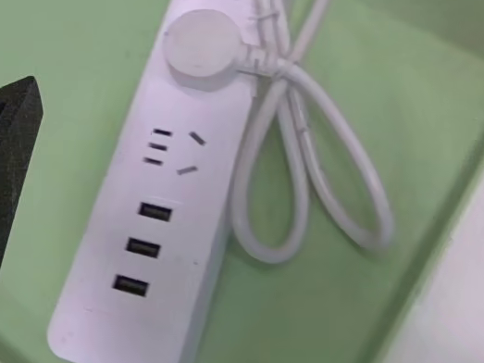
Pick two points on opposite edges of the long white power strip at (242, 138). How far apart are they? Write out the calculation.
Real size ≈ 10.5 cm
Endpoints: (133, 98), (383, 191)
Apparent size = √((383 - 133)² + (191 - 98)²) = 267 px
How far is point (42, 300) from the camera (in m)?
0.243
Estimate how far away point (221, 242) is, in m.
0.226
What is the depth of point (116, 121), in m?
0.279
